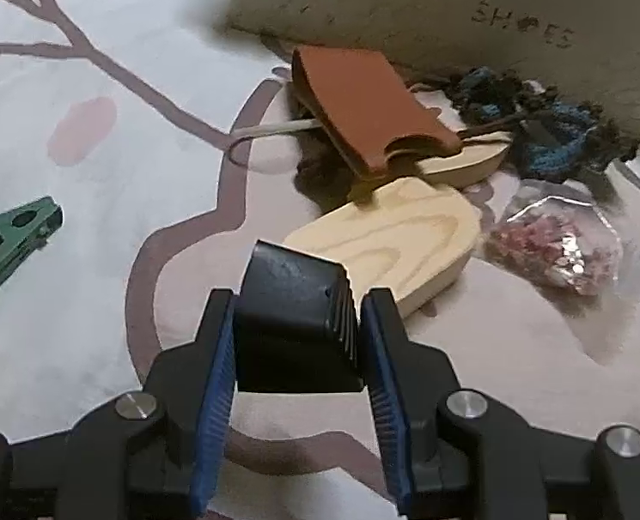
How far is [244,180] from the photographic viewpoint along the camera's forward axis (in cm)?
21.6

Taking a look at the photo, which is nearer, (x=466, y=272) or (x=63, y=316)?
(x=63, y=316)

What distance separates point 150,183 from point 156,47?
0.358 feet

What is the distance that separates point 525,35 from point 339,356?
0.819 ft

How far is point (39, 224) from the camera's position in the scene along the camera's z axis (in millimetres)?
169

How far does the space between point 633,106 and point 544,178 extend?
123 millimetres

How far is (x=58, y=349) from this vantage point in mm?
154

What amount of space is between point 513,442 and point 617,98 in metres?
0.301

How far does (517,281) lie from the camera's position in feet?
0.694

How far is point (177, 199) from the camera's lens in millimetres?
202

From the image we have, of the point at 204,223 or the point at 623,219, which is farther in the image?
the point at 623,219

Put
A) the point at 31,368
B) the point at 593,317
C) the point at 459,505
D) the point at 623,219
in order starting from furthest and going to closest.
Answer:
the point at 623,219 → the point at 593,317 → the point at 31,368 → the point at 459,505

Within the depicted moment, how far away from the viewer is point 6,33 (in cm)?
23.9

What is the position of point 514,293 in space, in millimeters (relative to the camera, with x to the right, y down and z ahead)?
(79, 16, 208)

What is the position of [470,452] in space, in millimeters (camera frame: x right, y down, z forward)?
(23, 30, 75)

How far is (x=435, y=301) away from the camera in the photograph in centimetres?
20.0

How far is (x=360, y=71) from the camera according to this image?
234mm

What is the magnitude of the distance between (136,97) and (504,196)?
184mm

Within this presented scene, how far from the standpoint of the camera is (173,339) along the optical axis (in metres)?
0.168

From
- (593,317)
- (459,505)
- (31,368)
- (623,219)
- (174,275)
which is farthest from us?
(623,219)

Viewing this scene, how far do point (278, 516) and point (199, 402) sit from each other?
79mm

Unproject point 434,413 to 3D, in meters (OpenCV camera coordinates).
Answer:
(0.018, 0.025, 0.081)
